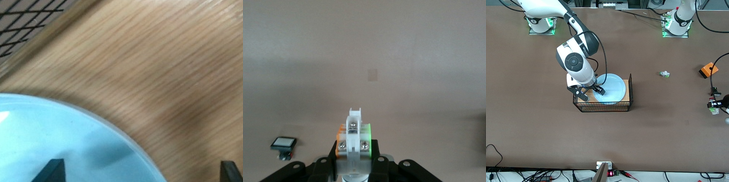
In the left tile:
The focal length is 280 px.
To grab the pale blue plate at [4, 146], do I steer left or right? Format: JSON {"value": "left"}
